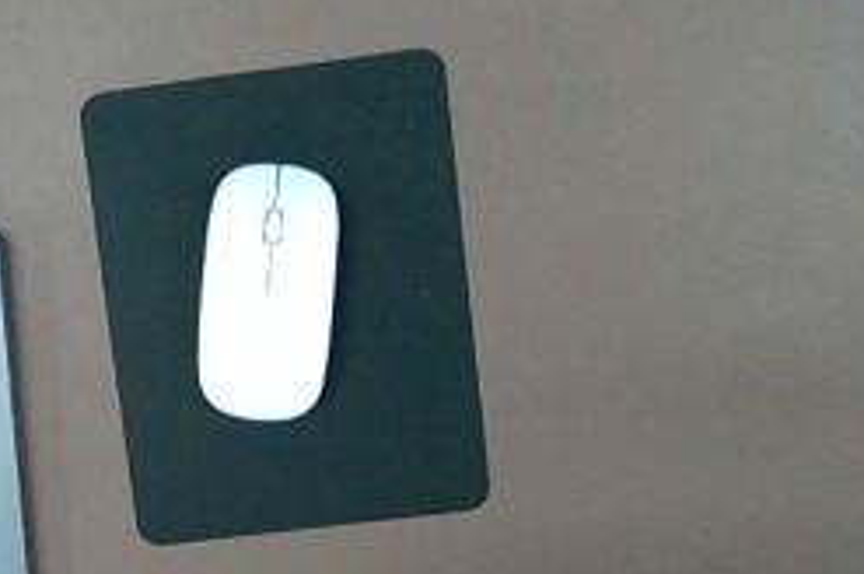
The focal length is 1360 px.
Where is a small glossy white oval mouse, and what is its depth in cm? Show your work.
Location: (278, 232)
Opposite edges: (257, 419), (278, 165)
Size in the image = sqrt((278 - 257)^2 + (419 - 165)^2) = 255 px
Actual size ≈ 11.4 cm
Depth = focal length * actual size / size in the image = 1360 * 11.4 / 255 = 60.8 cm
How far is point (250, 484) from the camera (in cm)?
63.1
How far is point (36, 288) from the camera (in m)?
0.623
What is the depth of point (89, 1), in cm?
60.4
